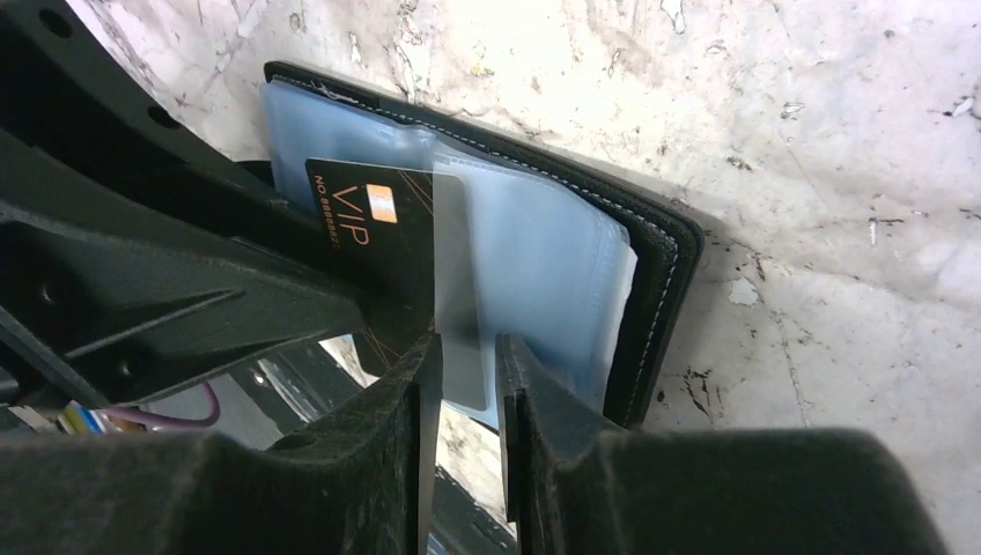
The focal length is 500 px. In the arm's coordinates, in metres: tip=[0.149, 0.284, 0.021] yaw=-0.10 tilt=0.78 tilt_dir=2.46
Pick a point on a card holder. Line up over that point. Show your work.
Card holder: at (665, 236)
Where the gripper would land: (476, 339)
Error right in the picture ~ 0.051 m
Error up in the picture ~ 0.045 m
Picture right, in the arm's axes = (cos(yaw), sin(yaw)) = (cos(-0.10), sin(-0.10)) = (0.995, -0.100)
Picture up, in the arm's axes = (-sin(yaw), cos(yaw)) = (0.100, 0.995)
Move = error right * picture right + error up * picture up = 0.051 * (0.995, -0.100) + 0.045 * (0.100, 0.995) = (0.055, 0.040) m
Goal = tip + move = (0.149, 0.284) + (0.055, 0.040) = (0.204, 0.324) m
Distance to move = sqrt(0.055**2 + 0.040**2) = 0.068 m
Lined up before the move (within 0.02 m)? 0.068 >= 0.02, so no
